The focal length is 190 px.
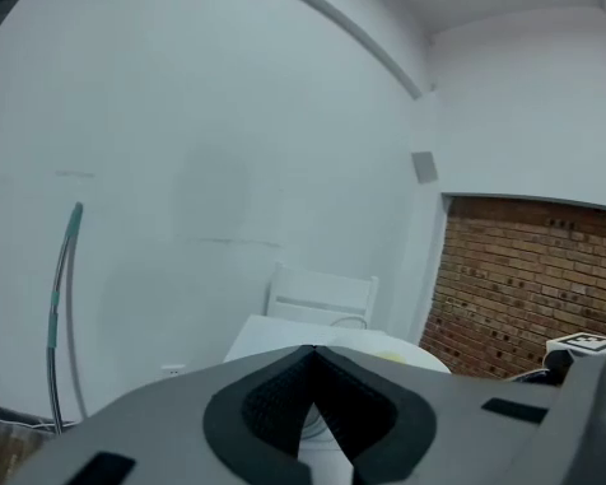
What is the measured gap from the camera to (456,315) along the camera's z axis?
108.5 centimetres

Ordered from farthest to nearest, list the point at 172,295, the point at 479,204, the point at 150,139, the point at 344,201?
the point at 479,204 > the point at 344,201 > the point at 172,295 > the point at 150,139

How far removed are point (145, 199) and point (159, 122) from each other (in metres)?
0.234

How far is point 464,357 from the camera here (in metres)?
0.966

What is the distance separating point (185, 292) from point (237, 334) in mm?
258

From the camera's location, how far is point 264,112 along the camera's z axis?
622 mm

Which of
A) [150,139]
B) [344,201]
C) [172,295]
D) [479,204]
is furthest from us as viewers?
[479,204]

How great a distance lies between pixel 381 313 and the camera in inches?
47.75

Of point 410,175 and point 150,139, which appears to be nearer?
point 150,139

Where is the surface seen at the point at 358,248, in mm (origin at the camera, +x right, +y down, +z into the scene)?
(290, 32, 979)

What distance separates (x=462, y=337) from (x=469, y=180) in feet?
3.575

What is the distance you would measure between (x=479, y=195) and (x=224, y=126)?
1.457 m

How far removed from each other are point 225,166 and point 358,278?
826 millimetres

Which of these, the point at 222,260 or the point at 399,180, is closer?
the point at 222,260

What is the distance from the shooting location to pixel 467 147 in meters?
0.978

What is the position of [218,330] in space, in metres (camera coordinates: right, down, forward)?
(-0.315, 0.320, 0.637)

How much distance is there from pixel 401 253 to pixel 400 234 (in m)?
0.145

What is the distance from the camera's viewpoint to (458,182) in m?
1.037

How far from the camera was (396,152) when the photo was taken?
1.064 metres

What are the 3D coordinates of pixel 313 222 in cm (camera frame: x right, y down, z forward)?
(4.5, -8.6, 80.3)

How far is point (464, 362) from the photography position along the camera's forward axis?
95.4cm

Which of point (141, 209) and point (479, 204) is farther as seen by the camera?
point (479, 204)

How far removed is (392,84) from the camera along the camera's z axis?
97.8 cm
